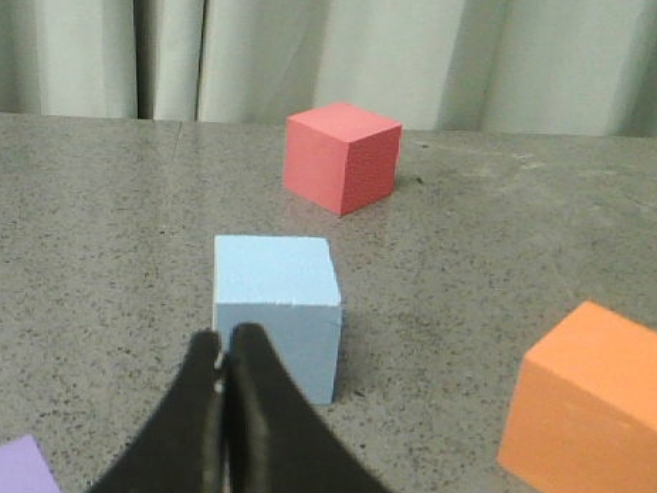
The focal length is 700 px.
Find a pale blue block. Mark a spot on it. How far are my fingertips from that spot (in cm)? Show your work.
Where the fingertips would meet: pixel (243, 381), depth ~ 11.7 cm
Pale blue block: pixel (275, 283), depth ~ 33.1 cm
Ahead = object depth - fingertip depth = 33.1 - 11.7 = 21.4 cm
Right of the fingertips ~ 2.1 cm
Down from the fingertips ~ 1.2 cm
Straight-line distance = sqrt(ahead**2 + right**2 + down**2) = sqrt(21.4**2 + 2.1**2 + 1.2**2) = 21.5 cm
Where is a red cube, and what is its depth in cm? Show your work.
Location: (341, 145)
Edges: (285, 154), (397, 161)
Span in the image = sqrt((397 - 285)**2 + (161 - 154)**2) = 112 px
Actual span ~ 8.4 cm
Distance from the camera = focal length * actual span / span in the image = 700 * 8.4 / 112 = 52.5 cm
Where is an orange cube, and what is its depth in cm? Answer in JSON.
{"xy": [593, 432], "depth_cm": 27.5}
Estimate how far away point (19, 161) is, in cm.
57.9
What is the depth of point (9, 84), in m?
0.700
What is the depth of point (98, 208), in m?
0.513
